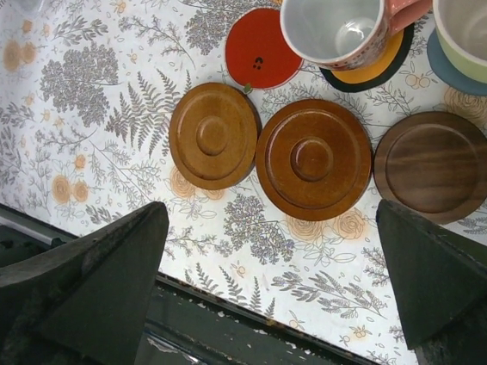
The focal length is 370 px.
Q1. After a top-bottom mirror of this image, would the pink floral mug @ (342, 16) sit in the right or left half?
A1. Right

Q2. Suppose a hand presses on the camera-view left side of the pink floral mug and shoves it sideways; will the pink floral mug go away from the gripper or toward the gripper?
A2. Away from the gripper

